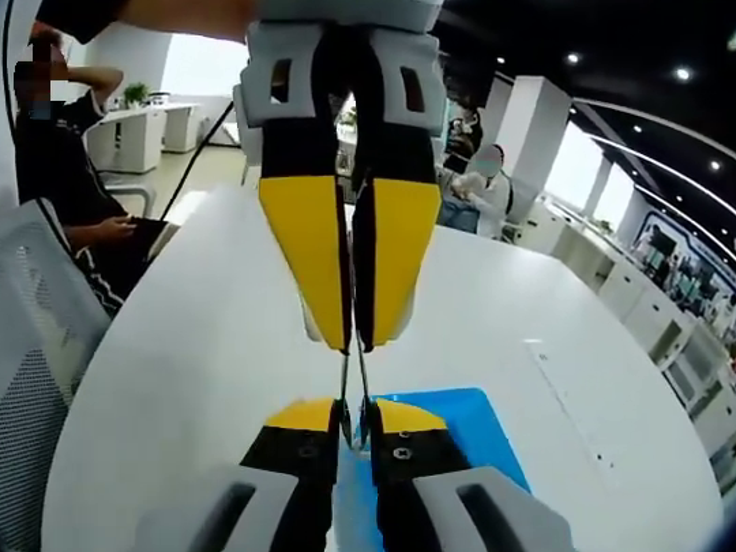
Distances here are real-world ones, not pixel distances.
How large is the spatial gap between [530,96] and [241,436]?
15.199ft

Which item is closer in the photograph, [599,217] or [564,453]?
[564,453]

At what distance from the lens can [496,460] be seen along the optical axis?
19.6cm

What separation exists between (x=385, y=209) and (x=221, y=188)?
25.84 inches

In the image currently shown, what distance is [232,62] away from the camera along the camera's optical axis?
304.5cm

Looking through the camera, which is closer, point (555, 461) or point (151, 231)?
point (555, 461)

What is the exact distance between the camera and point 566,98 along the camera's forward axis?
9.606 ft

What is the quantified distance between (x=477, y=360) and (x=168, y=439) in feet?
1.201

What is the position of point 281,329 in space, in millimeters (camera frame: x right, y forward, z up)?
(-97, 312, -60)

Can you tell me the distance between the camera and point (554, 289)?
677mm

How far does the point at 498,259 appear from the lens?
724 mm

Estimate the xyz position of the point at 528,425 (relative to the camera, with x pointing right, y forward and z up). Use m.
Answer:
(0.196, 0.278, -0.183)

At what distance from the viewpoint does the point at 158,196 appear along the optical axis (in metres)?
2.022

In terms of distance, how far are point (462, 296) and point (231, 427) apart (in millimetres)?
420

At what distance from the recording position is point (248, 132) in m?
0.078

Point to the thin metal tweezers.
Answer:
[363, 376]

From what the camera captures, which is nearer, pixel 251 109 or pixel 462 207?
pixel 251 109

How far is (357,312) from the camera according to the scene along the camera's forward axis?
8.4 cm
